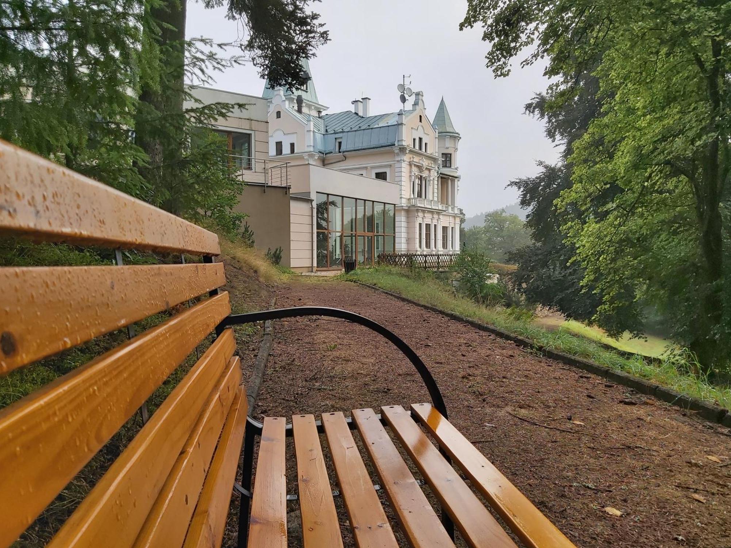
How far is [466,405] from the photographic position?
3.82 m

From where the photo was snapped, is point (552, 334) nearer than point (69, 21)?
No

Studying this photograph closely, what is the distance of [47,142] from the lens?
11.4 feet

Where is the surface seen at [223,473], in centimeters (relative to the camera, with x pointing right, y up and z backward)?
(-40, -57, -140)

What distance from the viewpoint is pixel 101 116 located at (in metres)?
4.06

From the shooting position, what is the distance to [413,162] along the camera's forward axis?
37.9 meters

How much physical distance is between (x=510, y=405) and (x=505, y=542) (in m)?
2.82

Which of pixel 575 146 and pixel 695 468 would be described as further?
pixel 575 146

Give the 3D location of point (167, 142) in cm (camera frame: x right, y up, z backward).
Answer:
(-215, 142, -533)

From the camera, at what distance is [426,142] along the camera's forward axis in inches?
1628

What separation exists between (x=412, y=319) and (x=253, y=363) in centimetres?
378

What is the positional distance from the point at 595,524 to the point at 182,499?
201cm

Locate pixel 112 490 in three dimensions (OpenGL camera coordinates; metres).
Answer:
(-0.35, -0.30, -0.68)

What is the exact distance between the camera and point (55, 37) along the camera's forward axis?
3.53 meters

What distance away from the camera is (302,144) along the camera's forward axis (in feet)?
117

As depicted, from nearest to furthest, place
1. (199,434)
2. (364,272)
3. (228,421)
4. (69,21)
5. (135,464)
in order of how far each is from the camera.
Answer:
(135,464) < (199,434) < (228,421) < (69,21) < (364,272)

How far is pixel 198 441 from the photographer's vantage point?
1.21m

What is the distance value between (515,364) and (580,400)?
3.69ft

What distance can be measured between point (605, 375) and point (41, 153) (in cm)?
519

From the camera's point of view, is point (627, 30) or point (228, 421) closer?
point (228, 421)

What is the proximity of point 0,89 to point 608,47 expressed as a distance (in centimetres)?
1158

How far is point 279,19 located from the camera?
10084mm

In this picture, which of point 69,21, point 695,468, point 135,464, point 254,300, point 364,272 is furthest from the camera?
point 364,272
